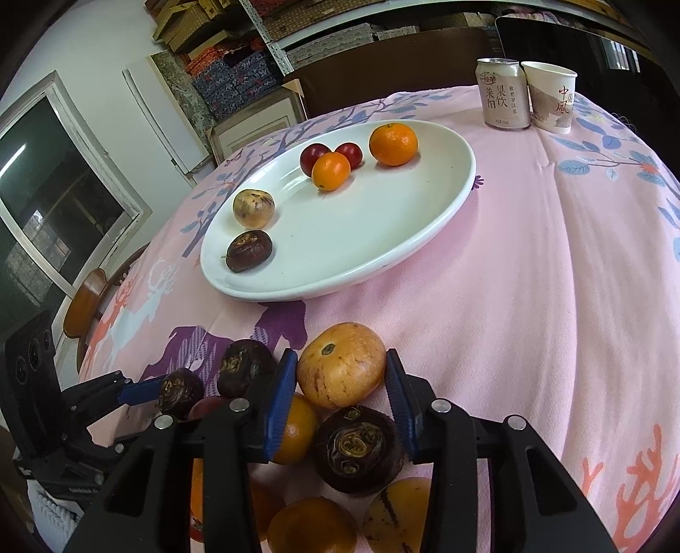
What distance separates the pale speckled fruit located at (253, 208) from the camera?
approximately 22.8 cm
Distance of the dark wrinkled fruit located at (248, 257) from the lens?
approximately 19.6 cm
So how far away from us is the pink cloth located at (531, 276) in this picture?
approximately 12.2 cm
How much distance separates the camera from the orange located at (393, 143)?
approximately 20.8 cm
